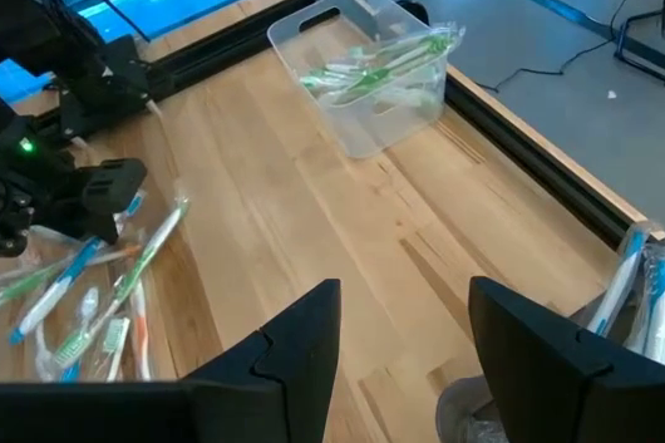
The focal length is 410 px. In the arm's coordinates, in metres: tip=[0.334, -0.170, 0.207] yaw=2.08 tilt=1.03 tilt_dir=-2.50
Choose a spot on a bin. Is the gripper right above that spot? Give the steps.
Bin: at (372, 74)
Where the gripper would land: (454, 431)
Offset right in the picture ≈ -0.045 m
Offset up in the picture ≈ 0.338 m
Picture right, in the arm's axes = (cos(yaw), sin(yaw)) = (cos(2.08), sin(2.08)) = (-0.487, 0.873)
Picture up, in the arm's axes = (-sin(yaw), cos(yaw)) = (-0.873, -0.487)
Move = offset right · picture right + offset up · picture up = -0.045 · (-0.487, 0.873) + 0.338 · (-0.873, -0.487) = (-0.273, -0.204) m
New position = tip + move = (0.334, -0.170) + (-0.273, -0.204) = (0.061, -0.374) m
Distance to move = √((-0.273)² + (-0.204)²) = 0.341 m
Lined up (within 0.02 m)? 0.341 ≥ 0.02, so no
